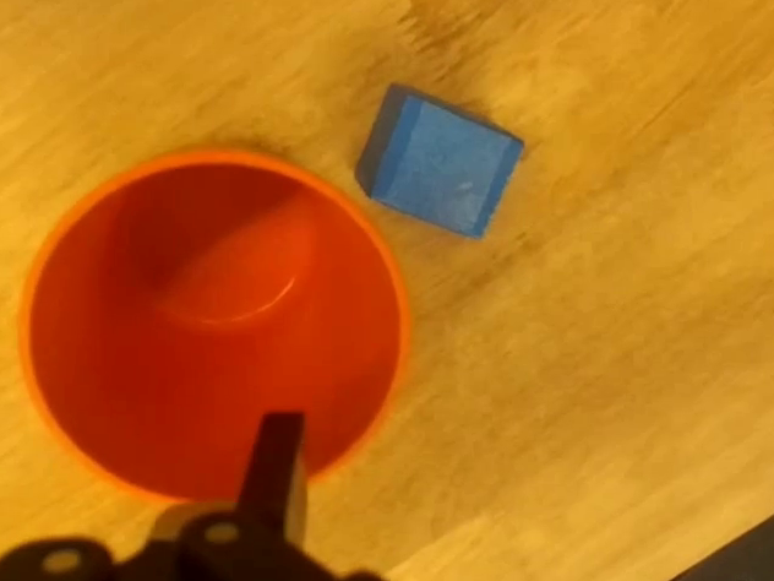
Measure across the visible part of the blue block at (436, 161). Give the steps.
True size ≈ 3.0 cm
Edge pixels: (412, 217), (460, 109)
Size in pixels = √((460 − 412)² + (217 − 109)²) = 118 px
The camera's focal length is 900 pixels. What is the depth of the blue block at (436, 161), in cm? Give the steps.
Distance = focal length × true size / size in pixels = 900 × 3.0 / 118 = 22.9 cm
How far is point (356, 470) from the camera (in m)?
0.294
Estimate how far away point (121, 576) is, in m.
0.113
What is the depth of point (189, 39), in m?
0.237
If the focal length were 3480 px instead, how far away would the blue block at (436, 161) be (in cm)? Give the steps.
Distance = focal length × true size / size in pixels = 3480 × 3.0 / 118 = 88.5 cm
